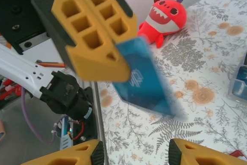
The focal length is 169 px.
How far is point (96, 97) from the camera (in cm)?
52.7
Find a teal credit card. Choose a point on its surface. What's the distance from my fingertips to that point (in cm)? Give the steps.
Where the fingertips would meet: at (136, 147), depth ≈ 9.4 cm
Teal credit card: at (145, 86), depth ≈ 10.5 cm
Ahead = object depth - fingertip depth = 10.5 - 9.4 = 1.1 cm
Right of the fingertips ≈ 0.6 cm
Down from the fingertips ≈ -3.4 cm
Distance = sqrt(ahead^2 + right^2 + down^2) = sqrt(1.1^2 + 0.6^2 + (-3.4)^2) = 3.6 cm
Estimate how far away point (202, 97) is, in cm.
37.4
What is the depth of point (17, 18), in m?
0.118
